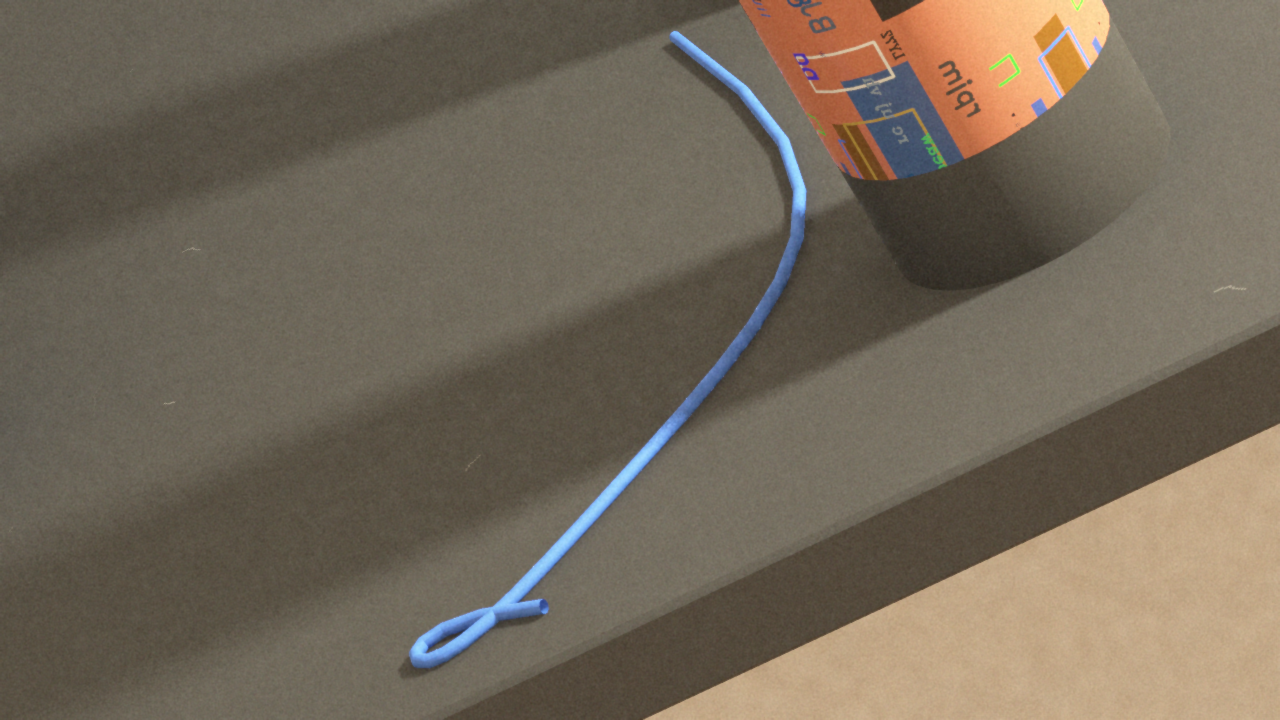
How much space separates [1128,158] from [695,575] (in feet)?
0.561

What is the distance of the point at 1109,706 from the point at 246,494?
2.958 ft

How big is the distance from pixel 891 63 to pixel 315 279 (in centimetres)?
34.4

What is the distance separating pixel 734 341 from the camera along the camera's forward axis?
44.83 inches

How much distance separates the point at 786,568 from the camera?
3.408ft

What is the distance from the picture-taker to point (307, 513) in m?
1.203

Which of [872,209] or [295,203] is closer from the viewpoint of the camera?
[872,209]

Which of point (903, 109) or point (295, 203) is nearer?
point (903, 109)

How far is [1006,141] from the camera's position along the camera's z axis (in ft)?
3.512

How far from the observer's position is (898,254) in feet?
3.651

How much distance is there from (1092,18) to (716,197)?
18.7 cm

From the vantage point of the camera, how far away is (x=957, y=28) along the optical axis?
1055 millimetres

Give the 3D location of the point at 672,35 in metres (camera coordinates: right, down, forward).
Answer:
(0.011, -0.112, 1.348)

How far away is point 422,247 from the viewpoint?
1.323 m

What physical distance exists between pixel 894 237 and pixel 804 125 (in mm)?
144

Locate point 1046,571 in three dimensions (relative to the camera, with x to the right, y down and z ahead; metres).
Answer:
(0.209, 0.109, 2.006)

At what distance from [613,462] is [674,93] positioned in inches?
8.91

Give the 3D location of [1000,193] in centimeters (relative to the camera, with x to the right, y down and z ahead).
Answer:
(9.9, -4.6, 107.8)

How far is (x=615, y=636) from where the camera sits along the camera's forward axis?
1.049 meters

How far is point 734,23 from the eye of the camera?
1.339m

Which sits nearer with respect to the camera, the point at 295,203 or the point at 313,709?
the point at 313,709
